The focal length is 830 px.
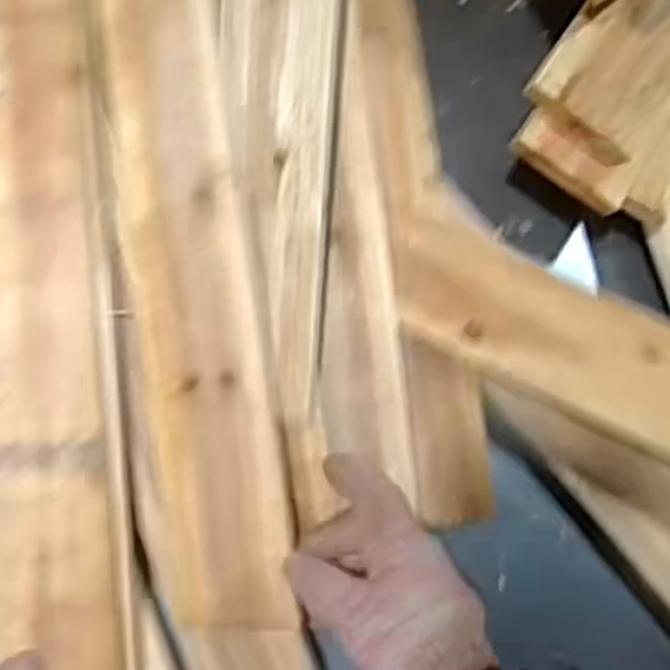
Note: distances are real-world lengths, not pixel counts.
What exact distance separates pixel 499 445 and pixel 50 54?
41.6cm

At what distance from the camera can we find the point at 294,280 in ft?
1.759

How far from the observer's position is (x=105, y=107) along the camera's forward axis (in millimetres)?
524

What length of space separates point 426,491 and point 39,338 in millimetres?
286

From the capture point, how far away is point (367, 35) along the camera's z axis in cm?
58.9

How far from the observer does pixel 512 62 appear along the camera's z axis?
0.679 meters

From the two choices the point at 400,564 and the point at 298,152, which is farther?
the point at 298,152

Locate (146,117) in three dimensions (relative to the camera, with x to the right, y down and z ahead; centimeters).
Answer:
(-12.2, -14.1, 51.5)

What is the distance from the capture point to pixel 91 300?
20.40 inches

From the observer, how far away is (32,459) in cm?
49.2

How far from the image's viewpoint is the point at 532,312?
58.4 cm

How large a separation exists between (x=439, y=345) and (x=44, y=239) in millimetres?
278

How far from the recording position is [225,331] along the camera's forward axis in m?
0.513

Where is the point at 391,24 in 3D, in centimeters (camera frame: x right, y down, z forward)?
(3.7, -22.2, 59.6)

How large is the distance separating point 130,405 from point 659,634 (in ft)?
1.297

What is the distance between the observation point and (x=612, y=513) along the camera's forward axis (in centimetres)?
63.5

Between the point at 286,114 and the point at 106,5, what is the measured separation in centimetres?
13.8

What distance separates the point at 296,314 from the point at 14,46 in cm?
25.3

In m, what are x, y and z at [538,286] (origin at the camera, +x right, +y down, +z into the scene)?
(0.130, -0.034, 0.588)
